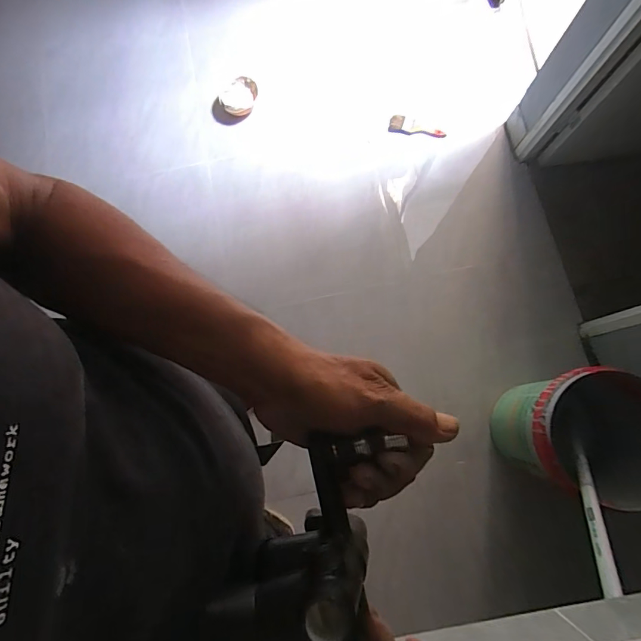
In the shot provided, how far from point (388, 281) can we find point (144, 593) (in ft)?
4.238

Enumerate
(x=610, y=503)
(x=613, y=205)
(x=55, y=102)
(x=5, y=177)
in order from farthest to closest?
(x=613, y=205)
(x=55, y=102)
(x=610, y=503)
(x=5, y=177)

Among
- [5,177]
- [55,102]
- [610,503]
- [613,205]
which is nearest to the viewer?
[5,177]

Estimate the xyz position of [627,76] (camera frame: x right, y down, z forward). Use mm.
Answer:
(833, -671, 1166)

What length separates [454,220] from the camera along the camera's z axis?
1.828 m

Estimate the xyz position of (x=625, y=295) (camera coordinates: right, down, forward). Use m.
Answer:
(1.052, -0.092, 1.507)

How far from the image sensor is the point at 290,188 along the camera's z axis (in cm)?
148.0

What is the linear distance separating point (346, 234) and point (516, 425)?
0.798 metres

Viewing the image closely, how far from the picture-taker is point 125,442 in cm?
26.6

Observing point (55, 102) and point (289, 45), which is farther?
point (289, 45)

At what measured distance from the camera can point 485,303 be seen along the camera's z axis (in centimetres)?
145.3

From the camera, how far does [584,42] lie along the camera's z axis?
113.2cm

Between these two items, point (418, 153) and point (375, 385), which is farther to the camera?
point (418, 153)

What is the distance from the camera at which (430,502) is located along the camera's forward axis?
1262 mm

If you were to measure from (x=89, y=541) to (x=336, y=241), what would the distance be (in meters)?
1.337

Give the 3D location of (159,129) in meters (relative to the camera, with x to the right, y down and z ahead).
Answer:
(-0.588, -0.698, 1.449)

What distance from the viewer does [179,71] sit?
1549 mm

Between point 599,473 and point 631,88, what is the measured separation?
1.054 m

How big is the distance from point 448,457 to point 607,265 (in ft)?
3.042

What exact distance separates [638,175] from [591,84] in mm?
438

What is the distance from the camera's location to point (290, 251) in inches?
59.44

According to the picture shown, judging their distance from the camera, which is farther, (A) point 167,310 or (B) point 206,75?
(B) point 206,75

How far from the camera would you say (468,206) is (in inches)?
70.64
